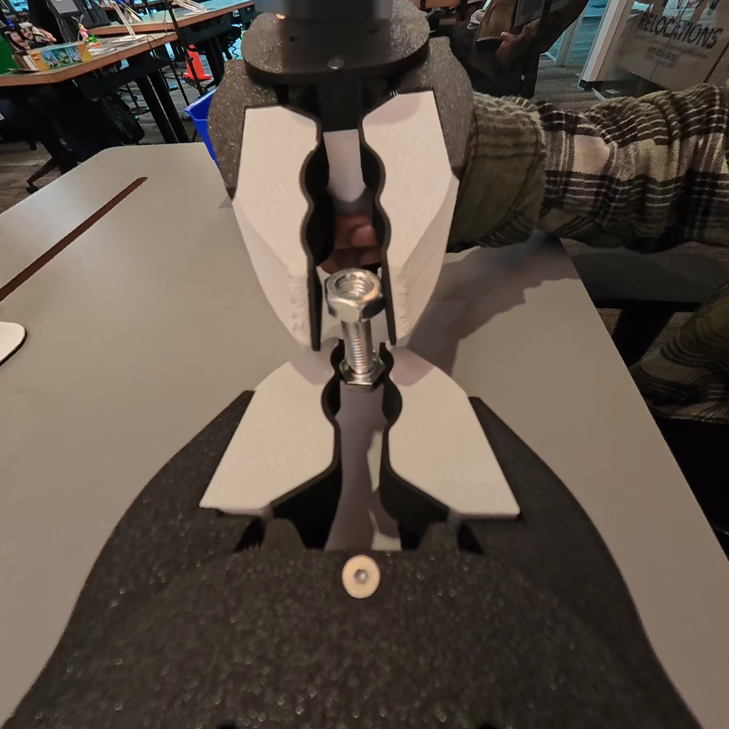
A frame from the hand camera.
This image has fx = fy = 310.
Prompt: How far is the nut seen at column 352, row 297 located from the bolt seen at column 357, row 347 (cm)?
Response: 2.2 centimeters

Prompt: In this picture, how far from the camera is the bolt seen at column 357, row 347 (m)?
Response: 0.105 meters

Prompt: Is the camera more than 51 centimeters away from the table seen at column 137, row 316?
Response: no

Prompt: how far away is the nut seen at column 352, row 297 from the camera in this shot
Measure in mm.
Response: 89 millimeters

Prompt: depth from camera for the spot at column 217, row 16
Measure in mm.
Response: 2738 millimeters

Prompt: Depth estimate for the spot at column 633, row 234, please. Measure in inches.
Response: 9.7 inches

